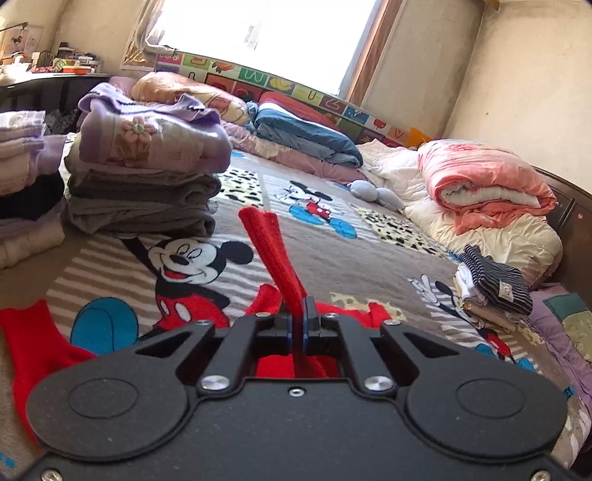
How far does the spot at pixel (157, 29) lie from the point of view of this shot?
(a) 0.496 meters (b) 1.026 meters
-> b
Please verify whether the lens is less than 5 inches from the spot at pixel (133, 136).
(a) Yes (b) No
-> b
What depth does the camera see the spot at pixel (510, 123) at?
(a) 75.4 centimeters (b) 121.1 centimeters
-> b
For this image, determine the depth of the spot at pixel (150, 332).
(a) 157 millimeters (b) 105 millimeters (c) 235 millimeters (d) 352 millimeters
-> c
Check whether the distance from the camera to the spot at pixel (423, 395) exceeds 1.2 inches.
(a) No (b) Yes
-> b
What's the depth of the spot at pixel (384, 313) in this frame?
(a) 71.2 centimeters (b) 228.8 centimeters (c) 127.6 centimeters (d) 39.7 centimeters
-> d
